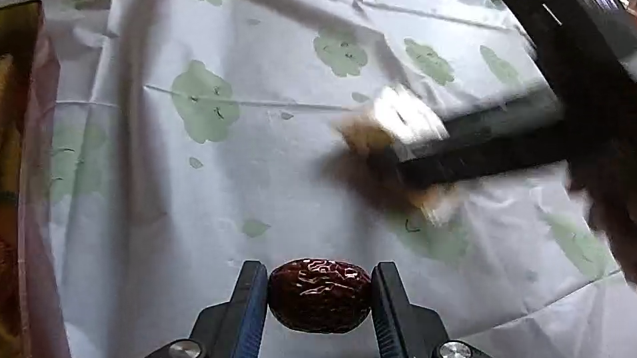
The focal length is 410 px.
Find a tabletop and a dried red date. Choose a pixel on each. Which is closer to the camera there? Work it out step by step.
Tabletop: pixel (254, 73), depth ≈ 27.9 cm
Dried red date: pixel (319, 295), depth ≈ 11.3 cm
Comparison: 11.3 < 27.9
Closer to the camera: dried red date
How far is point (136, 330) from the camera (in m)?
0.147
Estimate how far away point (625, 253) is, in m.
0.135
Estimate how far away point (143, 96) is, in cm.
22.9
